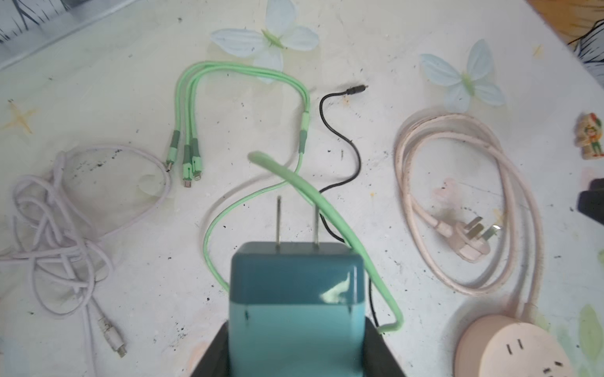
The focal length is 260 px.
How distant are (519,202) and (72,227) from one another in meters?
0.45

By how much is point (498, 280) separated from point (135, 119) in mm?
389

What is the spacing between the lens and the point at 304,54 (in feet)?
0.98

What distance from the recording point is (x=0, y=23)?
25.1cm

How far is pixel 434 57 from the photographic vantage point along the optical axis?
0.33 metres

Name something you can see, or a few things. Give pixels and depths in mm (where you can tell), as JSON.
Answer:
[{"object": "tangled white cable", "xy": [51, 236]}, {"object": "pink three-prong plug", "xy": [470, 240], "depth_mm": 257}, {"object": "green cable", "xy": [336, 220]}, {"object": "round pink socket", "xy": [515, 370], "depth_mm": 237}, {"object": "blue two-prong charger plug", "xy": [296, 285], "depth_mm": 78}]

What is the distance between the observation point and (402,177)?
282mm

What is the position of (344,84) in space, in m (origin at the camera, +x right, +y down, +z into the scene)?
(0.048, -0.110, 0.298)

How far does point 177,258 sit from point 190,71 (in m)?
0.17

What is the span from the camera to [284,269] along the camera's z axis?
0.08 m

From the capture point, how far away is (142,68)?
10.40 inches

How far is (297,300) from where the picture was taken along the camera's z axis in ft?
0.26

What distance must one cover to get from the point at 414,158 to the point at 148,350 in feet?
1.01

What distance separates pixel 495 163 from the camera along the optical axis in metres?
0.31

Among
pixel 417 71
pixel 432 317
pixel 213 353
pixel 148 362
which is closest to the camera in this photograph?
pixel 213 353

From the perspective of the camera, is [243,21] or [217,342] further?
[243,21]

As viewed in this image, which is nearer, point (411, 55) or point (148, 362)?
point (148, 362)

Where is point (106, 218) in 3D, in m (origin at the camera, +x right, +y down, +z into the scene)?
(-0.174, 0.025, 0.233)
